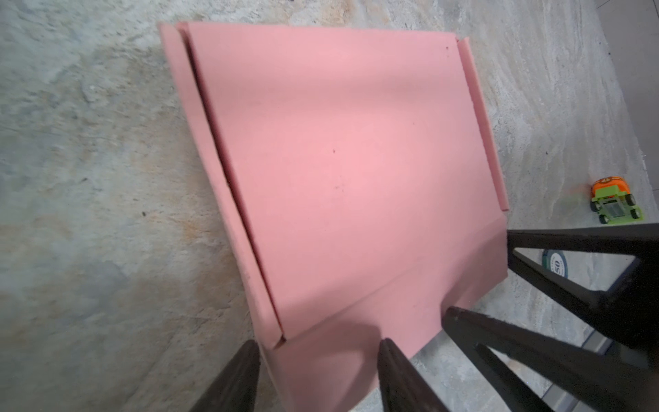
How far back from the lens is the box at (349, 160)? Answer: Approximately 0.099 m.
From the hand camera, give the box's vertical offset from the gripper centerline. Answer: Up 0.064 m.
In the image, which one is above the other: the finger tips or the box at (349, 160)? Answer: The box at (349, 160).
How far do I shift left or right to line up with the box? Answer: Right 0.015 m.
